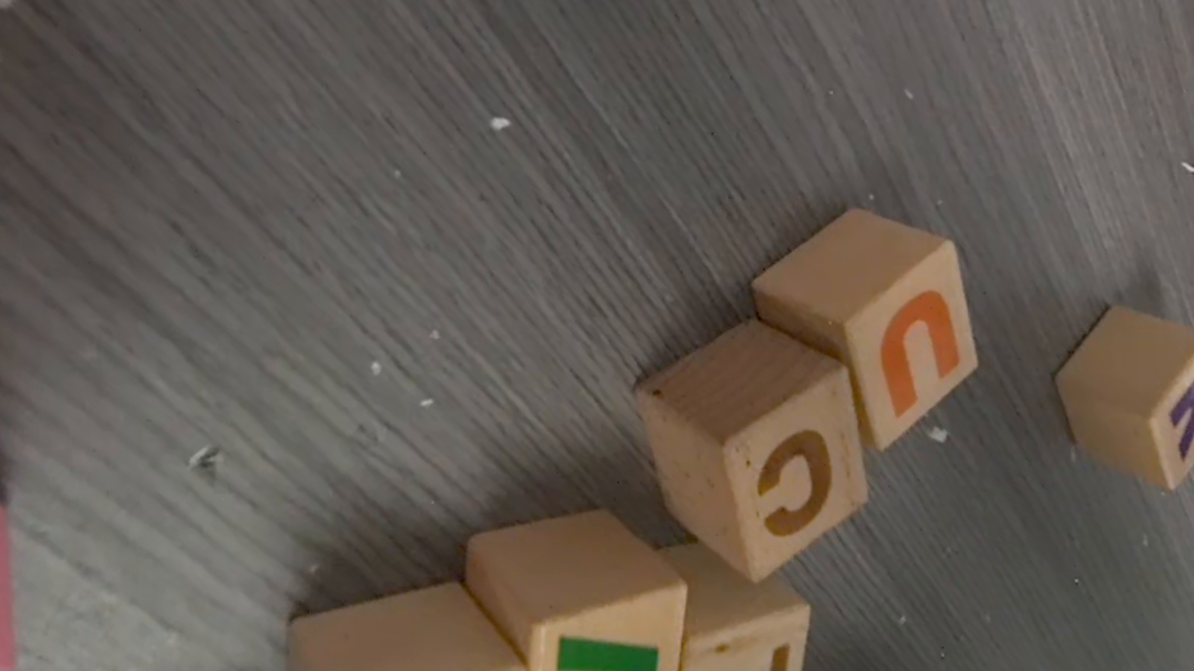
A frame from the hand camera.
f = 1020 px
- Guess how far the block near column 867, row 292 is from the lens. Roughly is fine.
- 7 in
- width check, the block near column 867, row 292 vs 0.7 in: is it wider
- yes
